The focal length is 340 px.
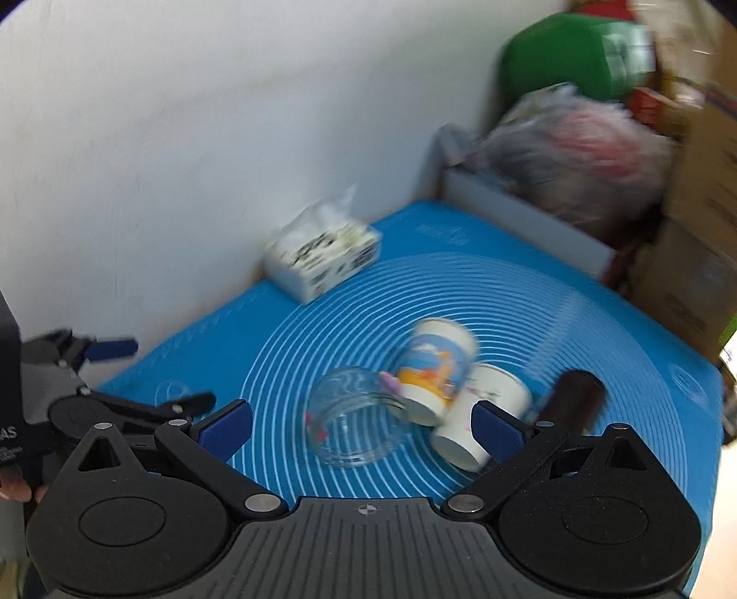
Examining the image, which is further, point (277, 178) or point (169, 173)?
point (277, 178)

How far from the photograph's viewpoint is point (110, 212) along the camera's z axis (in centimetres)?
26.0

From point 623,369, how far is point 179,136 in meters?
0.600

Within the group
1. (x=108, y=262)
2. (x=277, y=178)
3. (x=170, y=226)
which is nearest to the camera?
(x=108, y=262)

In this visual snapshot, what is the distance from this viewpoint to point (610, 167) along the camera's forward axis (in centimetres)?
44.0

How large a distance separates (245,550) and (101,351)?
0.869 feet

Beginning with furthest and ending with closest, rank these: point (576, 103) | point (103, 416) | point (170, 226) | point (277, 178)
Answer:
point (576, 103), point (277, 178), point (170, 226), point (103, 416)

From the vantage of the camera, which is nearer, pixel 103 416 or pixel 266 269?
pixel 103 416

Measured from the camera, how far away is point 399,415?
312 millimetres

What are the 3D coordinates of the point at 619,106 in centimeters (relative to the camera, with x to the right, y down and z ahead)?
(48.7, -42.5, 43.6)

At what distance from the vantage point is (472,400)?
0.907 ft

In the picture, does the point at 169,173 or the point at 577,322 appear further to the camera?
the point at 577,322

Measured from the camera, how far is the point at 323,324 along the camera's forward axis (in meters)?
0.404

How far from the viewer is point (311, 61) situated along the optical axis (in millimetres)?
323

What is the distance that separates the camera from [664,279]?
43.9 centimetres

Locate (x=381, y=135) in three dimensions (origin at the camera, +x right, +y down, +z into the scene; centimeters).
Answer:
(1.7, -29.5, 48.1)

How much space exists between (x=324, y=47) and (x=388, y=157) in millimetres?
230

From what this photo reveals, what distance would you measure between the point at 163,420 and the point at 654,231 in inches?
30.87

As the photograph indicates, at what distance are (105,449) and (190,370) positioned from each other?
306 millimetres

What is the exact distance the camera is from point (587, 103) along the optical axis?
0.441 meters

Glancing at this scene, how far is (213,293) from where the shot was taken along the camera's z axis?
420 millimetres

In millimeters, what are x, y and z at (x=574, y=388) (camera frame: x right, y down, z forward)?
(190, 60, 276)

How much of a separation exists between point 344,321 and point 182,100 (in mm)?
313
